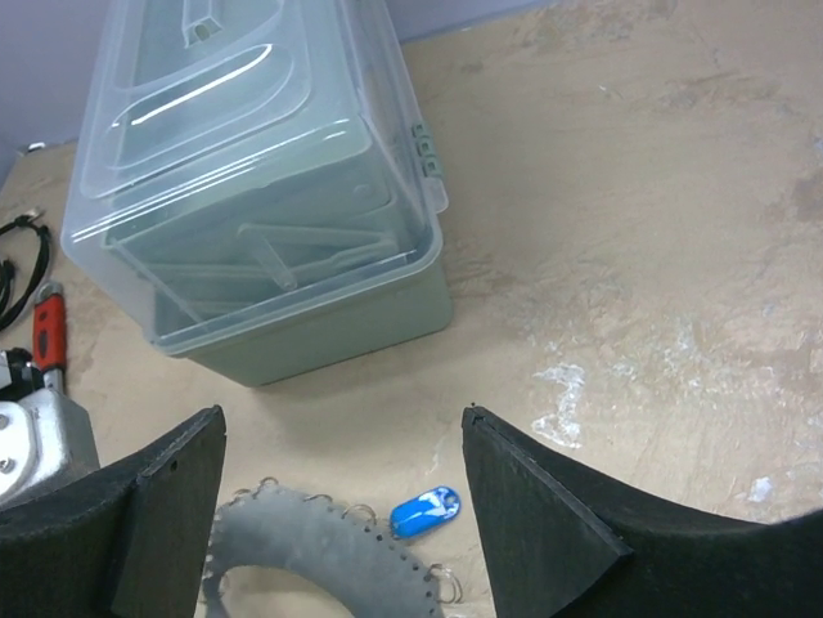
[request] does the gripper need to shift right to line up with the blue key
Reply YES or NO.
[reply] YES.
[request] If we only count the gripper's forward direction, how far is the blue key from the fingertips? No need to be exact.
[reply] 7 centimeters.
